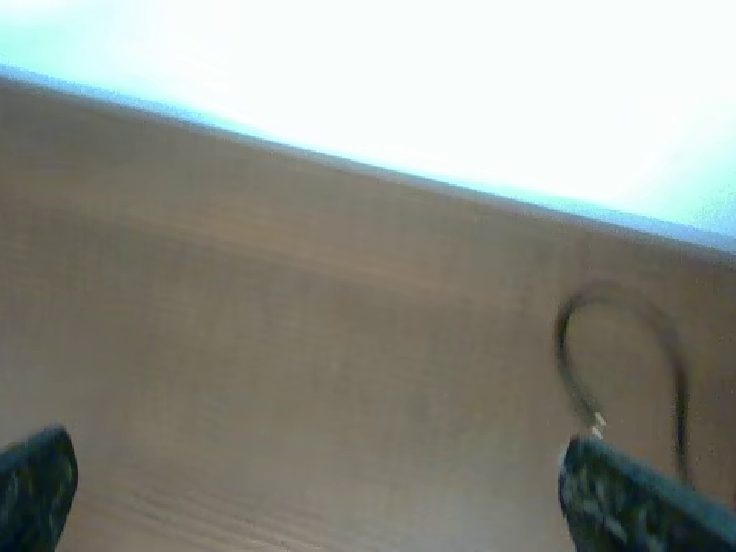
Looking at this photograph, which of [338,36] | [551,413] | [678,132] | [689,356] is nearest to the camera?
[338,36]

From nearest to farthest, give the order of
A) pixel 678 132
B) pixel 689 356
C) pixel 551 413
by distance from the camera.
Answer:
1. pixel 678 132
2. pixel 551 413
3. pixel 689 356

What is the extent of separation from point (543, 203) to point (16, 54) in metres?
0.63

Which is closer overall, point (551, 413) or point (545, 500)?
point (545, 500)

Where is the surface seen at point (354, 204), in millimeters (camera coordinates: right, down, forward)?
(-16, -81, 568)

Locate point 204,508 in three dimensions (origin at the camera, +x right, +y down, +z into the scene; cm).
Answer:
(-14.4, 20.4, 42.4)

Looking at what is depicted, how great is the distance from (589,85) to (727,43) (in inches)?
3.55

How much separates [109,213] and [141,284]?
0.09 meters

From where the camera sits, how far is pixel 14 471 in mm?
71

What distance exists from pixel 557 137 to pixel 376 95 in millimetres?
179

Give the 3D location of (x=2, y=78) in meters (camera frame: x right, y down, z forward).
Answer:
(-0.447, -0.242, 0.564)

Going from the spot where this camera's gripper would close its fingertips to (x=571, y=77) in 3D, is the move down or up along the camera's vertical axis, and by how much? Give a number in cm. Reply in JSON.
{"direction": "up", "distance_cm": 20.1}

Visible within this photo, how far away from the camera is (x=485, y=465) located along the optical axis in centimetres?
47.8

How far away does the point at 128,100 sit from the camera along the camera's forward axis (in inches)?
22.29

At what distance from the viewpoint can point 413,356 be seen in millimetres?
509

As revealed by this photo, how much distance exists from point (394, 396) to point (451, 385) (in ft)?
0.19

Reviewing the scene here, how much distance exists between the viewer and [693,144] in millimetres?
473

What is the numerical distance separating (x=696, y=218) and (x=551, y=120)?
0.717ft

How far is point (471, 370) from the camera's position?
20.17 inches

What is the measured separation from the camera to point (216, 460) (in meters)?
0.44

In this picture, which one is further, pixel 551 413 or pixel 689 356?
pixel 689 356

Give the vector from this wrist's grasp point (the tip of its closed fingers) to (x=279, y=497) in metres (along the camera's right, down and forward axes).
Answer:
(-0.070, 0.163, 0.343)

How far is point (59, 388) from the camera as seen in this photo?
44.2 cm

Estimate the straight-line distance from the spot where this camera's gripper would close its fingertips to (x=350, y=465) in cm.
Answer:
38.9

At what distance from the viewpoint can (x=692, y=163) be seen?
0.49 meters

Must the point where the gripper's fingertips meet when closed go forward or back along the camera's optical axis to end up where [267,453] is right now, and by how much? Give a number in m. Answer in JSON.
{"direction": "forward", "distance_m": 0.356}
